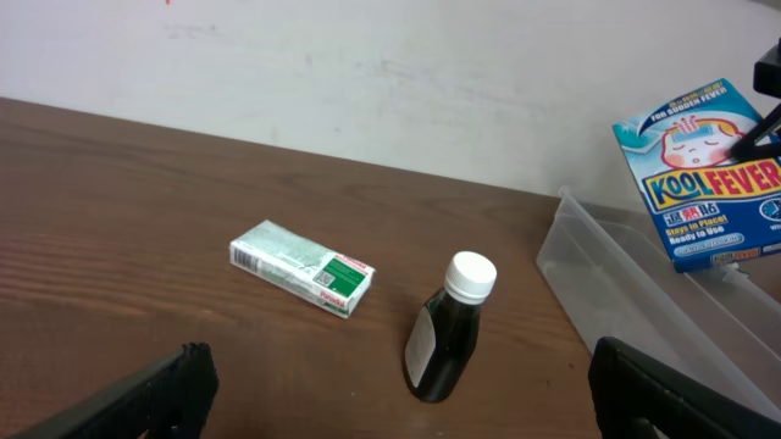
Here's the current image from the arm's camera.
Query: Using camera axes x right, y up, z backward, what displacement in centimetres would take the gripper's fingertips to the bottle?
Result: 3.4, -4.3, -16.6
